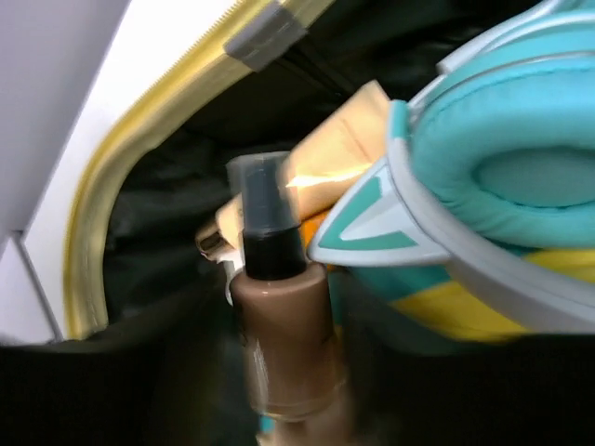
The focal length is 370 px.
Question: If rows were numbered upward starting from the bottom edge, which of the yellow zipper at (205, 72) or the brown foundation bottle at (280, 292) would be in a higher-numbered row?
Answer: The yellow zipper

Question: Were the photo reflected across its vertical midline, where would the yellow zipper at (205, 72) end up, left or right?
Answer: Right

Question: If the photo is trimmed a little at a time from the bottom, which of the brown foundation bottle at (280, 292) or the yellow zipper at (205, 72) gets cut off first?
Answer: The brown foundation bottle

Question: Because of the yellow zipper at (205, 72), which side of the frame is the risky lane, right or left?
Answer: Left

